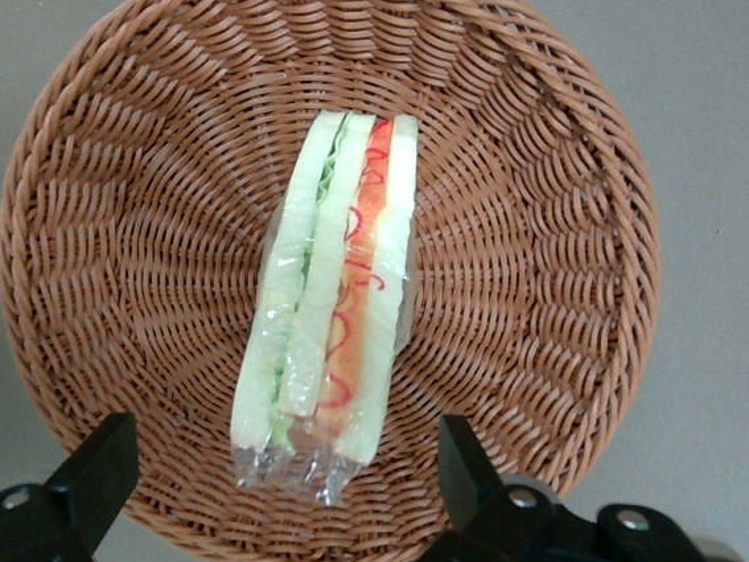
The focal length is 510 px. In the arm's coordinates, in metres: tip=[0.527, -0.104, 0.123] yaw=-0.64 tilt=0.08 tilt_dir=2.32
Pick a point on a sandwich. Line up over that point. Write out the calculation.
Sandwich: pixel (329, 298)
Going straight down, the gripper lands at: (291, 422)
Offset right in the picture ≈ 0.012 m
Offset up in the picture ≈ 0.036 m
Picture right, in the arm's axes = (cos(yaw), sin(yaw)) = (cos(-0.64), sin(-0.64)) = (0.802, -0.597)
Picture up, in the arm's axes = (-sin(yaw), cos(yaw)) = (0.597, 0.802)
Move = offset right × picture right + offset up × picture up = 0.012 × (0.802, -0.597) + 0.036 × (0.597, 0.802) = (0.031, 0.022) m
Goal = tip + move = (0.527, -0.104) + (0.031, 0.022) = (0.558, -0.082) m
Length of the move = √(0.031² + 0.022²) = 0.038 m
Lined up to begin with (within 0.02 m)? 0.038 ≥ 0.02, so no
